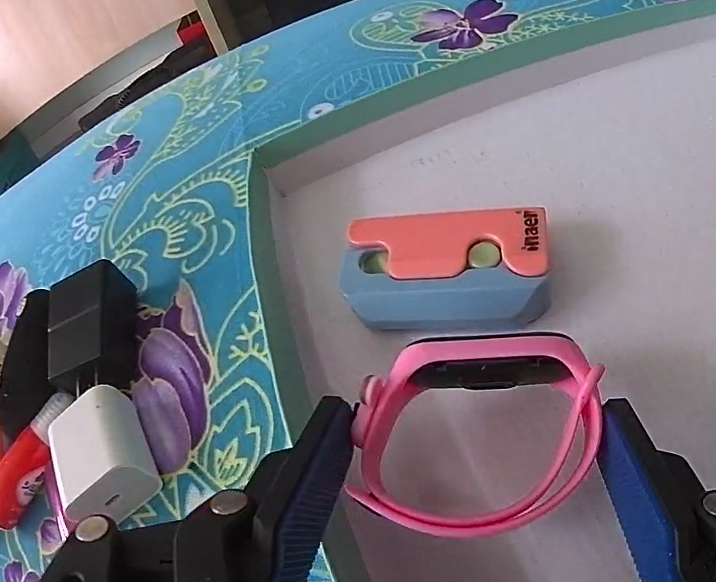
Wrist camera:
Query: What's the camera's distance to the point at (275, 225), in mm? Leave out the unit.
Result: 204
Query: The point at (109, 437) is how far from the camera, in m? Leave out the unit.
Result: 0.161
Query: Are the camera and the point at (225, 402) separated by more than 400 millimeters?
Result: no
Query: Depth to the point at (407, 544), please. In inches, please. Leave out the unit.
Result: 5.0
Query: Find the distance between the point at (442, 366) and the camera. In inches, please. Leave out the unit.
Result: 4.6
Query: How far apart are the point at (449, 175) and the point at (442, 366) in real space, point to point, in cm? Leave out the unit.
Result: 10.9
